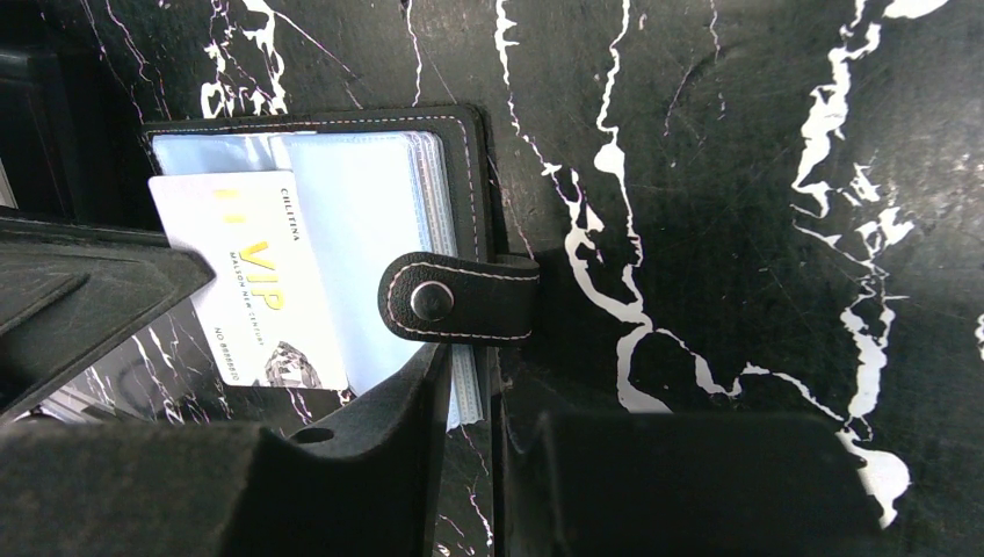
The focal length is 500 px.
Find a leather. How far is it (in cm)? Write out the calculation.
Position in the image: (493, 287)
Edge pixels: (378, 295), (532, 301)
Apparent size = sqrt((532 - 378)^2 + (301 - 295)^2) = 154 px
True size ≈ 3.7 cm
Distance = focal length * true size / apparent size = 500 * 3.7 / 154 = 12.0 cm
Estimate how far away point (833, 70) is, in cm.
8.5
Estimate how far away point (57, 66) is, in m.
0.18
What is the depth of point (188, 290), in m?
0.18
